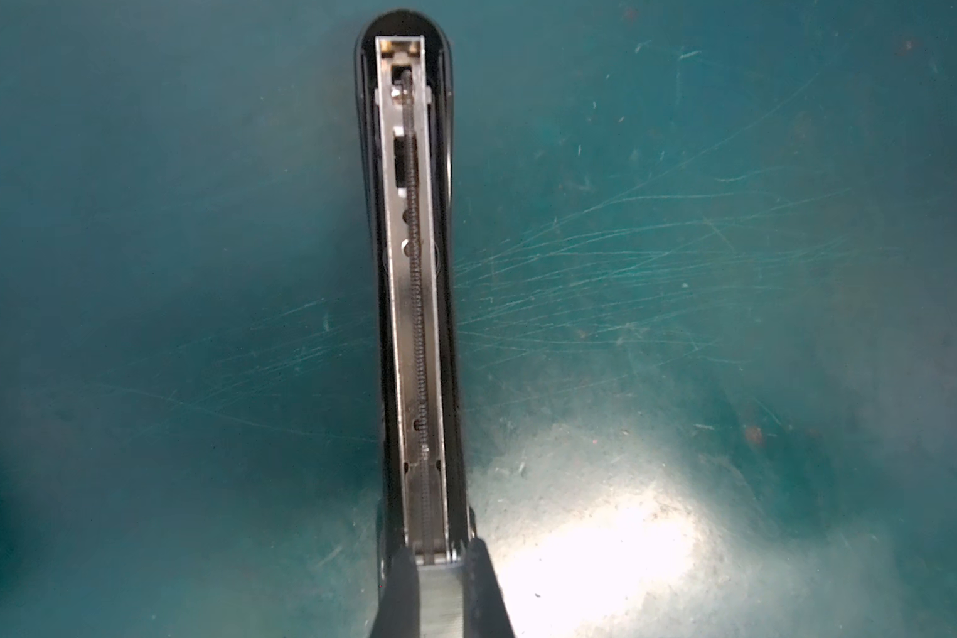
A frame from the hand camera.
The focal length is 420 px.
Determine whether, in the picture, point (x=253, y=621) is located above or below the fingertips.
Below.
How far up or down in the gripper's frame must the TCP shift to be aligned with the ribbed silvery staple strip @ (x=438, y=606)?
Down 1.3 in.
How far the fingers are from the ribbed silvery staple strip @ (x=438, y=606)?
1.3 in.
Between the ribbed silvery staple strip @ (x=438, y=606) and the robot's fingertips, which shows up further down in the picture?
The ribbed silvery staple strip @ (x=438, y=606).
